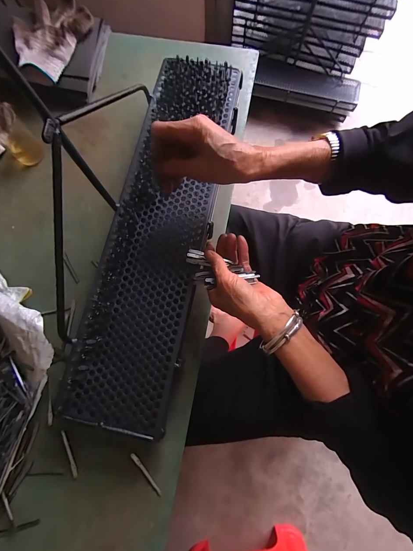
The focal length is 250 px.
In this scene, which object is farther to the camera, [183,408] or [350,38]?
[350,38]

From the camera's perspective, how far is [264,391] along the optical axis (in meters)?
0.48

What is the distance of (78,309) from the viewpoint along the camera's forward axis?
1.385ft

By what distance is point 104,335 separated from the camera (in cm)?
34.6

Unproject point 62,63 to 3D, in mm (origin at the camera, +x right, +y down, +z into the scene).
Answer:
(-279, -411, 482)

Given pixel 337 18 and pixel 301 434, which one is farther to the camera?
pixel 337 18

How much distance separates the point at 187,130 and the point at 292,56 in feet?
4.42

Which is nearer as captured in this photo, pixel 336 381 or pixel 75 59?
pixel 336 381

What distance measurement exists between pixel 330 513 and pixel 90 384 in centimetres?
101.9

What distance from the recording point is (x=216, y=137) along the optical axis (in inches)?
10.65

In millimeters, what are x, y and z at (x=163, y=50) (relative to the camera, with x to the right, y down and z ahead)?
(-95, -494, 547)

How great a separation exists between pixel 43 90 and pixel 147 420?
0.63m

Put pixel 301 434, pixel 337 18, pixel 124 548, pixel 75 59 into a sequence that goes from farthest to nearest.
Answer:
pixel 337 18
pixel 75 59
pixel 301 434
pixel 124 548

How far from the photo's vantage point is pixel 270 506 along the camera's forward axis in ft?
2.75

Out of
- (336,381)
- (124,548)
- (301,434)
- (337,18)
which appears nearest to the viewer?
(336,381)

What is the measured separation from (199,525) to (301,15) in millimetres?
1921

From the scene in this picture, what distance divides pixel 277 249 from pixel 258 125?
99.4 centimetres

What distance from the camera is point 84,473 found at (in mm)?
362

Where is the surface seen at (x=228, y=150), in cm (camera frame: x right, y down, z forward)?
(2.5, -13.9, 27.7)

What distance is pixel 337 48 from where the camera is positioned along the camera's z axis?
107.1 centimetres

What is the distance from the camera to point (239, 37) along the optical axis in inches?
46.54

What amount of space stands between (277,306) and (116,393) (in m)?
0.24

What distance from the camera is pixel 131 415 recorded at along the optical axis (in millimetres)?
321
